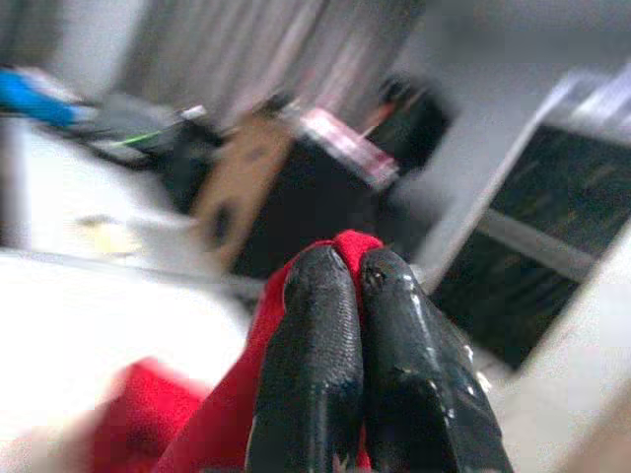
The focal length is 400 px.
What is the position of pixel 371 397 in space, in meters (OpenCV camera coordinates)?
(0.008, 0.023, 0.061)

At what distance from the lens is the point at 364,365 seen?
0.210ft

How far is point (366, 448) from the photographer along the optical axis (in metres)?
0.062

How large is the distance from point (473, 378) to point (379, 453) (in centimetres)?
1.8

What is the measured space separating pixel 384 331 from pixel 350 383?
1.1 cm

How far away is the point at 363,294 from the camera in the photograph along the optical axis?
75mm

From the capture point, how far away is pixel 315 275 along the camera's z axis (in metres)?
0.075

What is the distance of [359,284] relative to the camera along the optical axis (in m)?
0.078

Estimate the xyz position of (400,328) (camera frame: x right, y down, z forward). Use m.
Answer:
(0.013, 0.014, 0.064)

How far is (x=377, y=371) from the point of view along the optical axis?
2.41 inches

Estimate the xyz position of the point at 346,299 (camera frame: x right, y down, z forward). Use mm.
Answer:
(5, 10, 69)

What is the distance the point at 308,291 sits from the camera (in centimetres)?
7.0

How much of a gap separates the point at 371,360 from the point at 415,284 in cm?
1.9

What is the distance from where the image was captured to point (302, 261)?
0.083 meters

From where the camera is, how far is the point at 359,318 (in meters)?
0.070
